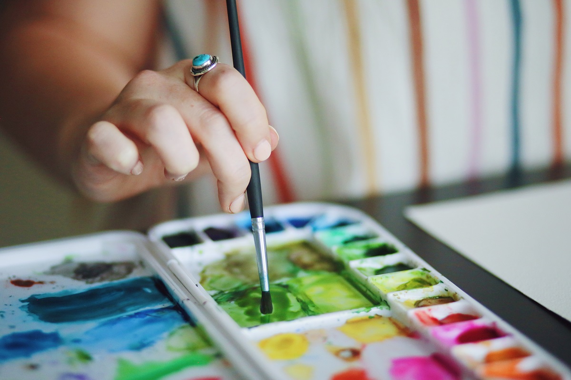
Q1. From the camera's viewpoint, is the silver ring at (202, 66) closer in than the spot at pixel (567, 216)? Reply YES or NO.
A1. YES

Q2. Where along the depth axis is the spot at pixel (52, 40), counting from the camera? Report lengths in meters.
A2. around 0.520 m

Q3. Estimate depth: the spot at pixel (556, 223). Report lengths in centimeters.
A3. around 44.5 cm

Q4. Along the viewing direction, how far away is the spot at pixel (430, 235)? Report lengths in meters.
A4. around 0.433 m

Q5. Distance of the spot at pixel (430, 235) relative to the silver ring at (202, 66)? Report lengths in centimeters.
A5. around 16.3 cm

